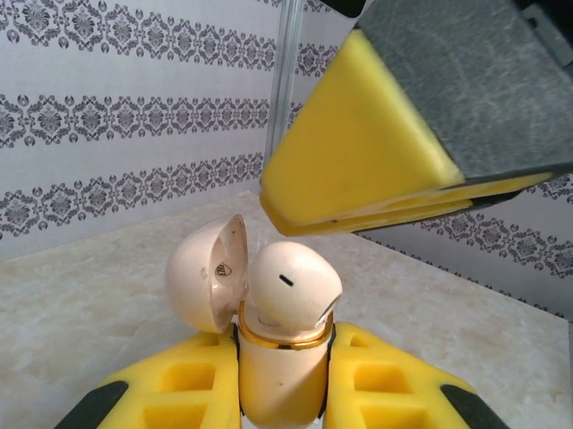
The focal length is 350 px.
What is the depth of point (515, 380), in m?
0.431
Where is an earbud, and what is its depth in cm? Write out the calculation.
Pixel: (295, 286)
Endpoints: (249, 273), (337, 298)
Apparent size = √((337 − 249)² + (298 − 273)²) = 91 px
Physical size ≈ 2.0 cm
Depth = focal length × physical size / apparent size = 350 × 2.0 / 91 = 7.7 cm
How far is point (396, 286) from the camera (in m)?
0.597
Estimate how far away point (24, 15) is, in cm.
45.0
